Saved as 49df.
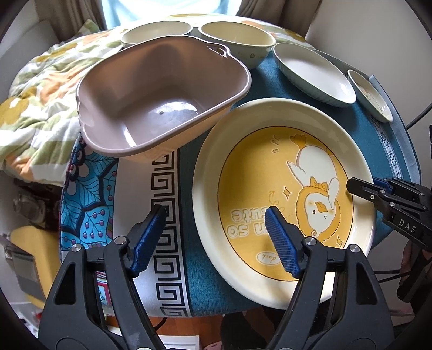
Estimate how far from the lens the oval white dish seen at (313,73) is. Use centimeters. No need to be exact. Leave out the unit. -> 26
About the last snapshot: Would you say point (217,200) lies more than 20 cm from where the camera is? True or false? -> False
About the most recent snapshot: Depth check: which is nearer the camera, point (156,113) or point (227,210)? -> point (227,210)
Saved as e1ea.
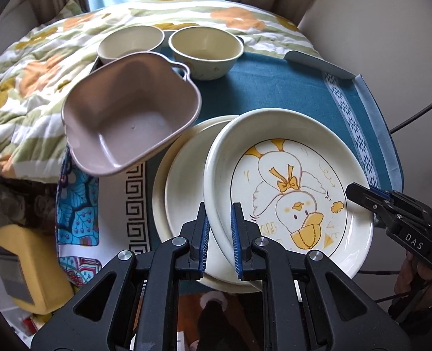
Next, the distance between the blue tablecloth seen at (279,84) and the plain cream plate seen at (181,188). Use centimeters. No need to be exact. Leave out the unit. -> 27
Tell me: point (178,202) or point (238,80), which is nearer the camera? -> point (178,202)
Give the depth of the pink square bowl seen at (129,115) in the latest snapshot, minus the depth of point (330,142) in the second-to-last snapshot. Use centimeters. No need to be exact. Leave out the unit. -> 5
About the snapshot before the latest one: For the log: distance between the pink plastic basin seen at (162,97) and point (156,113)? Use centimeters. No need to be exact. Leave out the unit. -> 3
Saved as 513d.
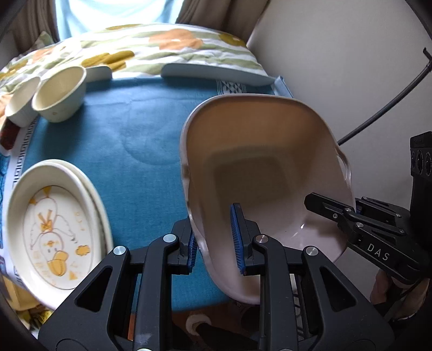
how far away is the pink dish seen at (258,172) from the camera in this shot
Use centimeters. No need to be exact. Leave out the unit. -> 16
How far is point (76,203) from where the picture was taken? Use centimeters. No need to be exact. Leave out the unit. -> 14
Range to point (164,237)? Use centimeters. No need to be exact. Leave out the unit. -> 7
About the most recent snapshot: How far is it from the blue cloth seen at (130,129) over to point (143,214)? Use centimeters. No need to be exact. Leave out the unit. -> 13
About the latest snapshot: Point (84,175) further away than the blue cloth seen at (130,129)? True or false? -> False
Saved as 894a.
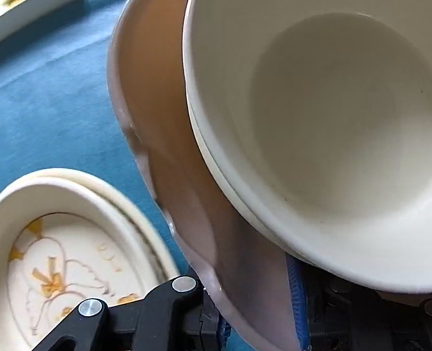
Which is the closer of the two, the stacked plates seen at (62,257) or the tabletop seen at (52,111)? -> stacked plates
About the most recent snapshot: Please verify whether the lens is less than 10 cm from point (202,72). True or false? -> True
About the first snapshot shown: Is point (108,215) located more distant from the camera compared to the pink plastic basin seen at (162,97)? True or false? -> False
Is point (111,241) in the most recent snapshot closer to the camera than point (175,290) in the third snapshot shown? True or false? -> False
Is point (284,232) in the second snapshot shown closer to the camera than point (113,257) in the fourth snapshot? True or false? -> True
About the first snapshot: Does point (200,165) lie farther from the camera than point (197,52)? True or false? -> False
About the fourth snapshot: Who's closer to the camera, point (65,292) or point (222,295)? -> point (222,295)
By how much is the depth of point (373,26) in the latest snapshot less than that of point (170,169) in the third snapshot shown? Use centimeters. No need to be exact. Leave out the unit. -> 11
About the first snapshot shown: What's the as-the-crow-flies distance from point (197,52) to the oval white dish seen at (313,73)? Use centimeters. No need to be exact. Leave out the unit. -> 25
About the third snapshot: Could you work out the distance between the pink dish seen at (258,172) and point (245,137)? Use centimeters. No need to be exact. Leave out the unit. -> 4
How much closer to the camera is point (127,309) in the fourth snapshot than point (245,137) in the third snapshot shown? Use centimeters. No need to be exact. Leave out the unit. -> 7
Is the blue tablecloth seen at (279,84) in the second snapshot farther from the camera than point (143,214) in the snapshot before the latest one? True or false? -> True
